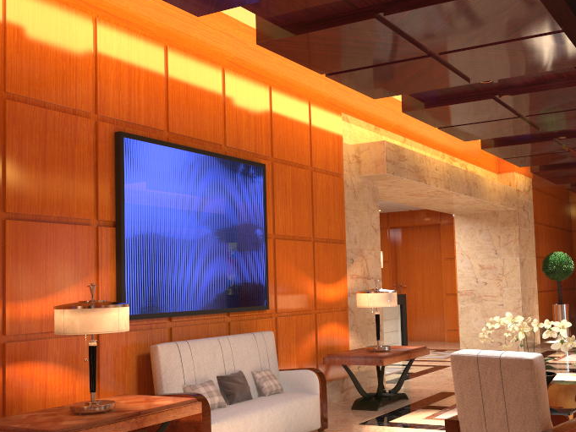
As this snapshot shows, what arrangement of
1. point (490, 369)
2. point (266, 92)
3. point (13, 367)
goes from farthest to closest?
point (266, 92) → point (13, 367) → point (490, 369)

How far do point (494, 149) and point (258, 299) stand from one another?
5242 mm

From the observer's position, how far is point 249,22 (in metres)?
7.68

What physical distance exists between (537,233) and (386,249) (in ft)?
11.6

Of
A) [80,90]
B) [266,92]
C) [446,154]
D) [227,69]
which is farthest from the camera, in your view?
[446,154]

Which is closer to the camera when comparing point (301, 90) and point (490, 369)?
point (490, 369)

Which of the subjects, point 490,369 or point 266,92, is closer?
point 490,369

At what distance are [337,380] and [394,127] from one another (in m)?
3.82

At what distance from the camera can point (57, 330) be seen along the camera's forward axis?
4648 mm

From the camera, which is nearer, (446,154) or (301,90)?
(301,90)

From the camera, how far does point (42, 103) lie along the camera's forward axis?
5.36m

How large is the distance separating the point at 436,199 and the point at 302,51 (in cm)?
668

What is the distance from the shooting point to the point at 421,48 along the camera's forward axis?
6.23 m

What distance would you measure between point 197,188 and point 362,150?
3.51m

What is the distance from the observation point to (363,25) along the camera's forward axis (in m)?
5.62

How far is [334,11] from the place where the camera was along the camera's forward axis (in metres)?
5.59

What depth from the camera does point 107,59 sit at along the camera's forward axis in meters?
5.90

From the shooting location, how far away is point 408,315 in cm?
1745

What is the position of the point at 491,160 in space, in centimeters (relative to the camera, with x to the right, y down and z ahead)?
(400, -110, 1452)

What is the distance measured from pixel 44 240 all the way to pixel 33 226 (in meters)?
0.13

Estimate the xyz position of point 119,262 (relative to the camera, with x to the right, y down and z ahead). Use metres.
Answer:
(-1.28, 0.35, 5.78)

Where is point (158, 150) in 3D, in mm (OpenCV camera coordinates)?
(-1057, -533, 6229)

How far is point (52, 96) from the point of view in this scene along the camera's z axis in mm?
5418
